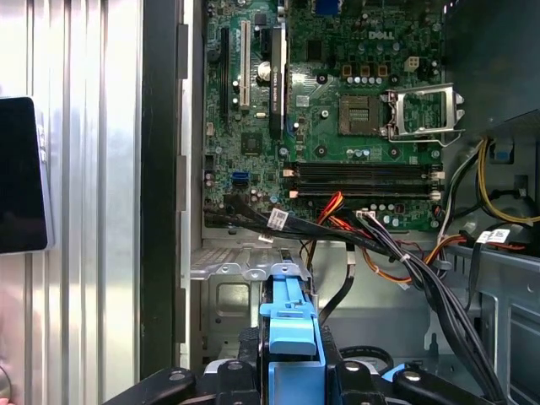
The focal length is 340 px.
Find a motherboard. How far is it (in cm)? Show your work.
Location: (308, 109)
Edges: (206, 112), (445, 116)
Span in the image = √((445 - 206)² + (116 - 112)²) = 239 px
Physical span ≈ 23.9 cm
Depth = focal length · physical span / span in the image = 340 · 23.9 / 239 = 34.0 cm
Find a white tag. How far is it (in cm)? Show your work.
Location: (278, 217)
Edges: (274, 229), (280, 210)
Span in the image = √((280 - 274)² + (229 - 210)²) = 20 px
Physical span ≈ 1.7 cm
Depth = focal length · physical span / span in the image = 340 · 1.7 / 20 = 28.9 cm
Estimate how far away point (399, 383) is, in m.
0.106
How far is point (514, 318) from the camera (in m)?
0.241
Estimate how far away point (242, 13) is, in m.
0.342
